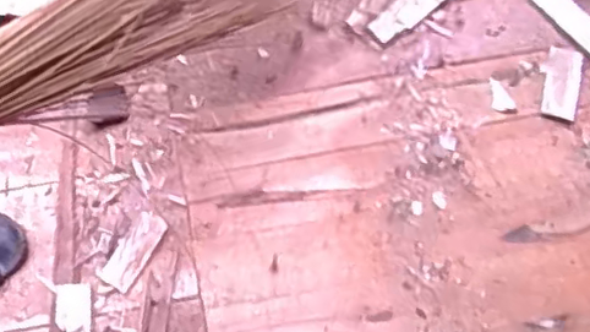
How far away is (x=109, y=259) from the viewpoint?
0.928m

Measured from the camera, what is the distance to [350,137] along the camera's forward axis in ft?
3.330

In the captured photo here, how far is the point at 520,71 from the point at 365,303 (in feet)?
1.317

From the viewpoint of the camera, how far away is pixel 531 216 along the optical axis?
1.014 meters

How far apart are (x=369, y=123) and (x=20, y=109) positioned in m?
0.539

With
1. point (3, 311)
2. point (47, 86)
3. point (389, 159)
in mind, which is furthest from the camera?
point (389, 159)

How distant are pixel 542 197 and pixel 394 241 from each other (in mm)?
216

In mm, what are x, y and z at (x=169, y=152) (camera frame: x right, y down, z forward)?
(-166, -18, 980)

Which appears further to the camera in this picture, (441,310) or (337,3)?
(337,3)

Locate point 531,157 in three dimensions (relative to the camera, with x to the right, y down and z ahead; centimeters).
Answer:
(32.1, -1.2, 103.7)

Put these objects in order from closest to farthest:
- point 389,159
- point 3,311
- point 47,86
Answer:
point 47,86 < point 3,311 < point 389,159

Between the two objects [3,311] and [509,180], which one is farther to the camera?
[509,180]

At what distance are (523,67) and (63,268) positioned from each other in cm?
68.5

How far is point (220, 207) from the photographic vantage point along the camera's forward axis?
3.164 feet

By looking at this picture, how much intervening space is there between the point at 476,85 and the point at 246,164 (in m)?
0.347

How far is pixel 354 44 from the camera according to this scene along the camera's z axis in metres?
1.055

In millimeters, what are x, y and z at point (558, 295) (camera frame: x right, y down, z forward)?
(337, 166, 982)

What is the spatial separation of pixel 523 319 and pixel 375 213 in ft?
0.744

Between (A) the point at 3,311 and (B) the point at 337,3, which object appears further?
(B) the point at 337,3

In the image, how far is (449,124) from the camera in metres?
1.037

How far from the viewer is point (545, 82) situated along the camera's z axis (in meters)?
1.066

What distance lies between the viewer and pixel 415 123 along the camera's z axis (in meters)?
1.030

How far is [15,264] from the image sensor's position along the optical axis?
0.907 metres
